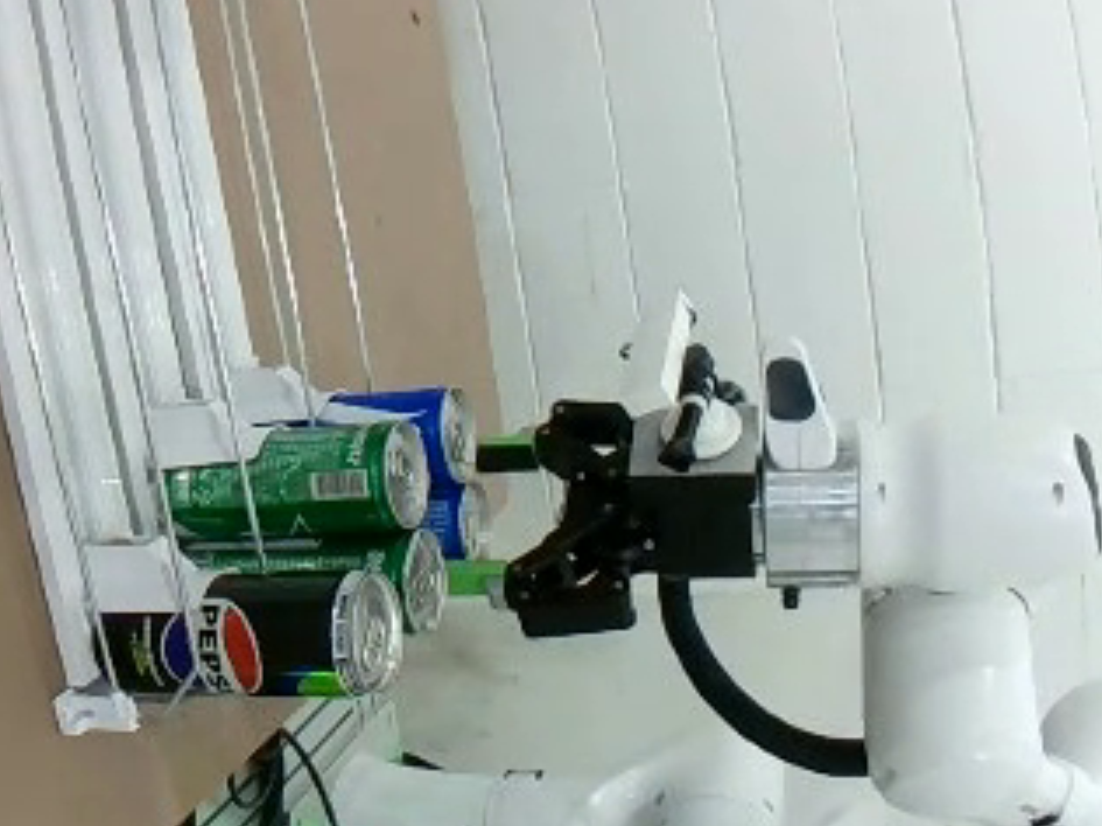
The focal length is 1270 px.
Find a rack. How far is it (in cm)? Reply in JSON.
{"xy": [68, 57], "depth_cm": 58.1}
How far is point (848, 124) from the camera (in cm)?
178.5
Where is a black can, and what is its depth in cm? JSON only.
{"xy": [278, 635], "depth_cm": 53.1}
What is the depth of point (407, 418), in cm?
60.1
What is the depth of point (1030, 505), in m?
0.566
